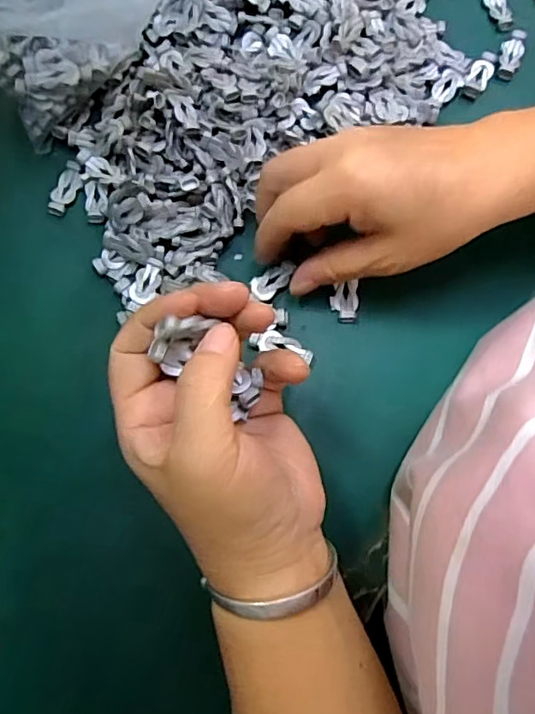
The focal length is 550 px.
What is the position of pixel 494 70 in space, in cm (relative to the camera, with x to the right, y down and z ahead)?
(14.7, -18.5, 34.7)

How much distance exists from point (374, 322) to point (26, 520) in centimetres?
21.0

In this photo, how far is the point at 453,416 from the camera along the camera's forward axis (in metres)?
0.25

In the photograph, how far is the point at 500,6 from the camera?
14.08 inches

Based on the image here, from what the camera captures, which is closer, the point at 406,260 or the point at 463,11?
the point at 406,260

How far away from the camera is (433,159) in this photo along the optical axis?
0.24m

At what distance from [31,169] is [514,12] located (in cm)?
33.0

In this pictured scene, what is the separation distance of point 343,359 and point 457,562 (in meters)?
0.14

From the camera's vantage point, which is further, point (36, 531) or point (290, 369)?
point (36, 531)

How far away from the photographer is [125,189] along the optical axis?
0.31 m

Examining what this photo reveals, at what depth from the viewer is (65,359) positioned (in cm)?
30.0

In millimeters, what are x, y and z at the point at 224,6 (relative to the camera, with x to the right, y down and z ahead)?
(-28, -228, 348)

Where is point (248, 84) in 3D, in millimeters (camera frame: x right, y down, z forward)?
(-11, -163, 321)

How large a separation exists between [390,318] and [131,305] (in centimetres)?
14.4

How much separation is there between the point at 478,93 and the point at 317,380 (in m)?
0.21

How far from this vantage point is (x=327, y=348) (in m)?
0.31

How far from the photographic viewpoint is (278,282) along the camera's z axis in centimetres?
30.9

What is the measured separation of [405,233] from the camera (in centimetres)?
25.2

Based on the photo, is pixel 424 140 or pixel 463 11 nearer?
pixel 424 140

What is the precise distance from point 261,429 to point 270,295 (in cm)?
9.1

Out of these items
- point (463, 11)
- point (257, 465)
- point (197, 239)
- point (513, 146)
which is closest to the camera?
point (257, 465)

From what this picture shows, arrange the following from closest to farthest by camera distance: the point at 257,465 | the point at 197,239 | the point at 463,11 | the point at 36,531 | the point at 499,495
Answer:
the point at 499,495, the point at 257,465, the point at 36,531, the point at 197,239, the point at 463,11

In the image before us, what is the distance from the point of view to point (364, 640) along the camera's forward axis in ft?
0.76
